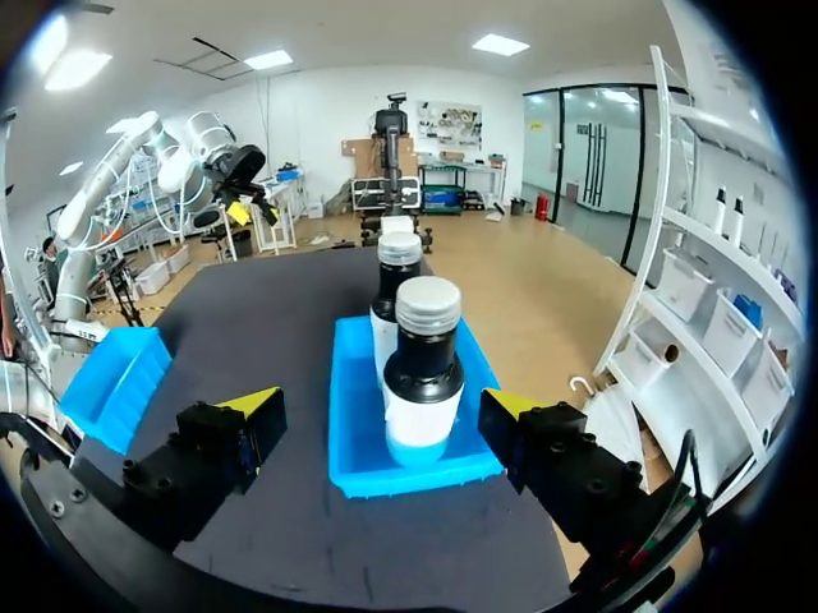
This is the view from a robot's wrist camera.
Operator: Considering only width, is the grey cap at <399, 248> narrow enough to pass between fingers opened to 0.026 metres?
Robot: no
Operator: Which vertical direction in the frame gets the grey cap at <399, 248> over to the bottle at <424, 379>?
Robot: down
